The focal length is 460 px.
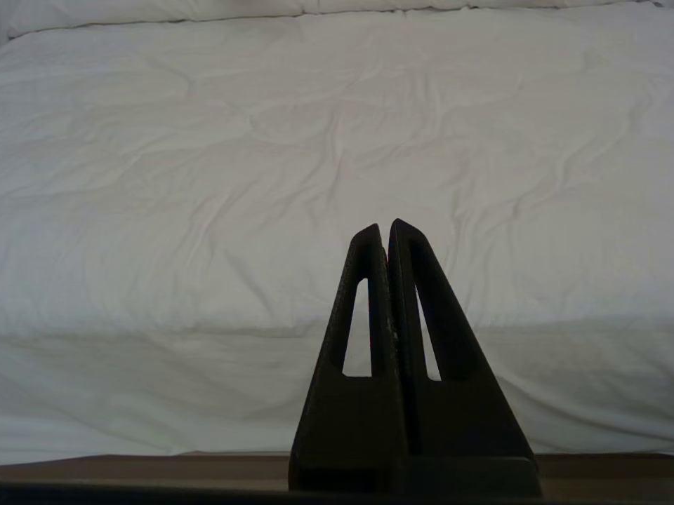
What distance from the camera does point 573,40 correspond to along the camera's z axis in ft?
3.094

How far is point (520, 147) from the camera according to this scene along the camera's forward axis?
0.635 metres

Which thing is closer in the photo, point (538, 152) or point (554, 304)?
point (554, 304)

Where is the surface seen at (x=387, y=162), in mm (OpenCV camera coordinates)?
(69, -123, 617)

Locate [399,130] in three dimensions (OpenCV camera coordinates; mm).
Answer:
(94, -184, 684)

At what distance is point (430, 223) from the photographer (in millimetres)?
520

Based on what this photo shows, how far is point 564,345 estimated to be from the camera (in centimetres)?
45.4

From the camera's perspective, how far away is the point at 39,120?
2.422 ft

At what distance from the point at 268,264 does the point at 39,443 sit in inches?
16.74

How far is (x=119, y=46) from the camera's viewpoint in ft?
3.222

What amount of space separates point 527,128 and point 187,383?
0.590m

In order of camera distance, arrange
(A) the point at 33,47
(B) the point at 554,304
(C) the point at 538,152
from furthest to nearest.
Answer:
(A) the point at 33,47 → (C) the point at 538,152 → (B) the point at 554,304

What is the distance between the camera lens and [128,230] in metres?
0.531

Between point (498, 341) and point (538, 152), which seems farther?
point (538, 152)

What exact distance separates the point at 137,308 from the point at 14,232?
20.0 centimetres

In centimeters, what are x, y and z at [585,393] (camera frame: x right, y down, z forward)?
(26.8, 15.3, 47.7)

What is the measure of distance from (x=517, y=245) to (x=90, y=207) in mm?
512

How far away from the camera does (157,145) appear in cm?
67.2

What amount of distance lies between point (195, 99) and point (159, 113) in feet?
0.232

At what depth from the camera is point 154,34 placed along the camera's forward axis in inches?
40.87

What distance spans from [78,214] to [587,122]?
2.396ft

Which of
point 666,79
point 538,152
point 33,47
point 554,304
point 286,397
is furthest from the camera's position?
point 33,47
